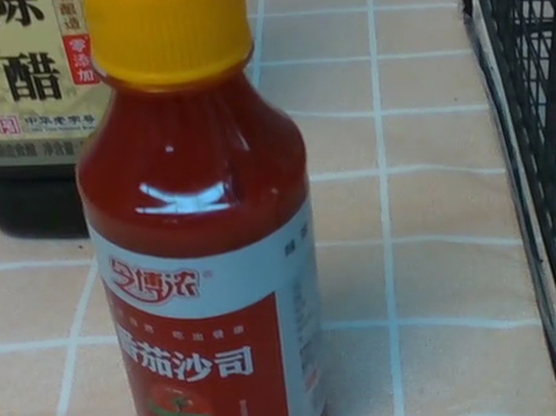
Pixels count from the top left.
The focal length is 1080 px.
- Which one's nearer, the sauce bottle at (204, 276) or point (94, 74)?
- the sauce bottle at (204, 276)
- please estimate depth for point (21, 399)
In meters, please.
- 0.32 meters
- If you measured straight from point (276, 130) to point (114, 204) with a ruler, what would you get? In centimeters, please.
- 4 centimeters
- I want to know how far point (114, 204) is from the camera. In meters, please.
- 0.23 meters
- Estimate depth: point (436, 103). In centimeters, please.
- 42 centimeters
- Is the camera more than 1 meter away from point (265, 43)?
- no
